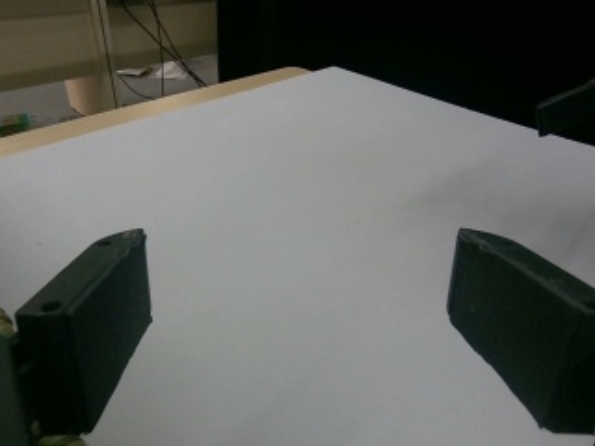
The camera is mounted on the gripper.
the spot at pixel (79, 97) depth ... 157.7 centimeters.
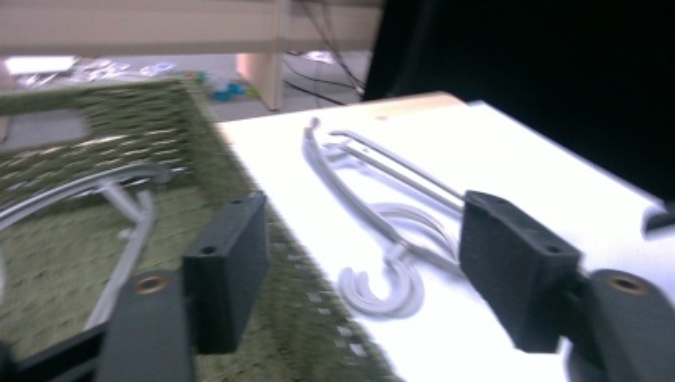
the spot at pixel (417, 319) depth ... 30.5 centimeters.
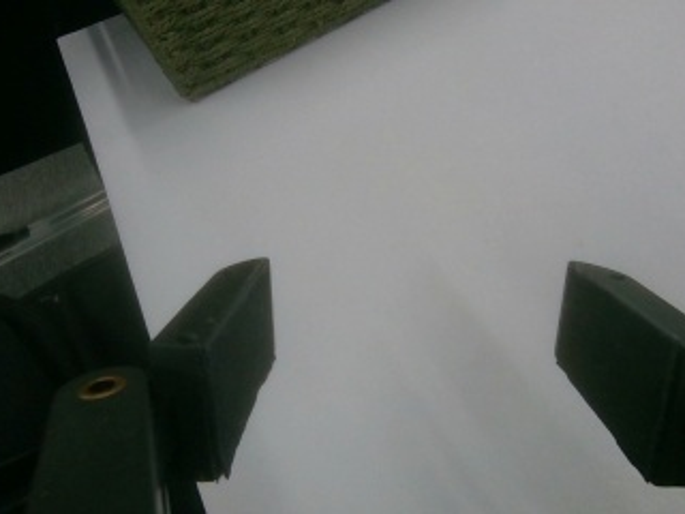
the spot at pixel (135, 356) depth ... 29.9 centimeters.
